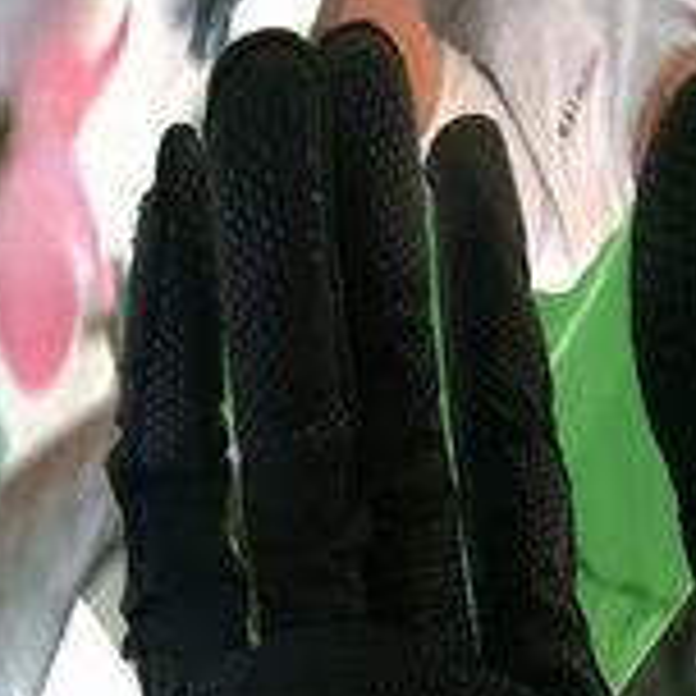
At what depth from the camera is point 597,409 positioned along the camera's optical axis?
133.4cm

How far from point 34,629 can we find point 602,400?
2434 millimetres

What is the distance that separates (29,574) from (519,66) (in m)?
2.231

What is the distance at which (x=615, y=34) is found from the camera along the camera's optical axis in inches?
25.82

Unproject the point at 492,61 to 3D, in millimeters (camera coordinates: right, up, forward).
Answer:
(186, 207, 666)

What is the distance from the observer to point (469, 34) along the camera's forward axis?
0.672m

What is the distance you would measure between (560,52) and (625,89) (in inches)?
3.69

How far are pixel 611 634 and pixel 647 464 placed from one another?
0.928 feet

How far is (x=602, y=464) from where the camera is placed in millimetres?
1343

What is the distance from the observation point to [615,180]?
2.279 ft

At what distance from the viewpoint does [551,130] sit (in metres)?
0.669

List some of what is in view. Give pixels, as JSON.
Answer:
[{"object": "pink flower", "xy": [34, 254]}]

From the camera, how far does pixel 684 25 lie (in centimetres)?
65.9

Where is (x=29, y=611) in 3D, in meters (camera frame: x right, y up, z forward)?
(-1.385, -0.648, 2.279)

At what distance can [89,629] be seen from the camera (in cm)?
261.8

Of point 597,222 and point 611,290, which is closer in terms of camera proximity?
point 597,222

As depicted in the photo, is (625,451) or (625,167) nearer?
(625,167)
